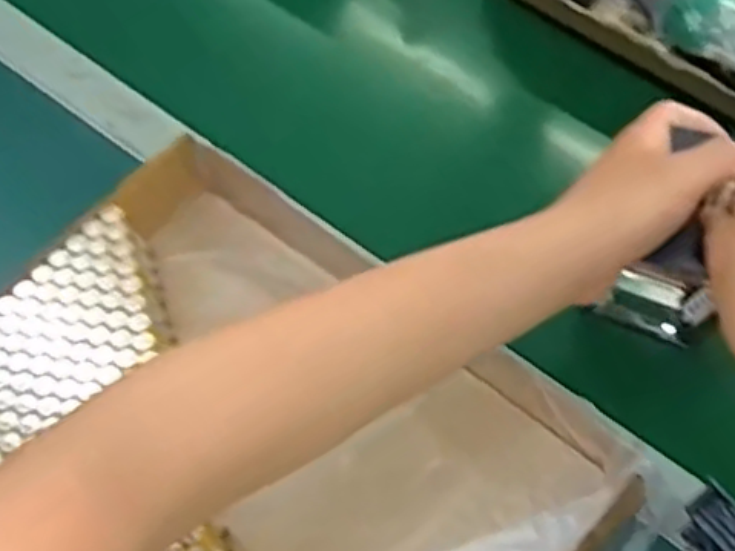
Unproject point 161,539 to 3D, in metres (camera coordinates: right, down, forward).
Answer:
(-0.089, 0.117, 0.412)

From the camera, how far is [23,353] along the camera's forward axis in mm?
585

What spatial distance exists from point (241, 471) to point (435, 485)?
0.16 meters

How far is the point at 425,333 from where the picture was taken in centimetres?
44.0

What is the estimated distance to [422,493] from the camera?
0.54 meters

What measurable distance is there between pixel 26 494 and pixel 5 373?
0.21 m

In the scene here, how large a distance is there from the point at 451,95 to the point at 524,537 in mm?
790

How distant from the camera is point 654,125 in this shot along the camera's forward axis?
0.51 m

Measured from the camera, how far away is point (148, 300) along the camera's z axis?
0.60m

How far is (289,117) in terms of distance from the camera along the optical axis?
1.31 m

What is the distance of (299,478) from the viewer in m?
0.56

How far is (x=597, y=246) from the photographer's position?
17.76 inches

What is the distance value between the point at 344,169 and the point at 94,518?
3.180 ft

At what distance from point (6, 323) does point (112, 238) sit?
8.1cm

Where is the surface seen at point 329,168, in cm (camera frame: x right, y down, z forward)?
(-4.6, -14.4, 132.7)

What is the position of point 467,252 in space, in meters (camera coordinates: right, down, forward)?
(0.050, -0.011, 0.451)

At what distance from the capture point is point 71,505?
39.2 centimetres
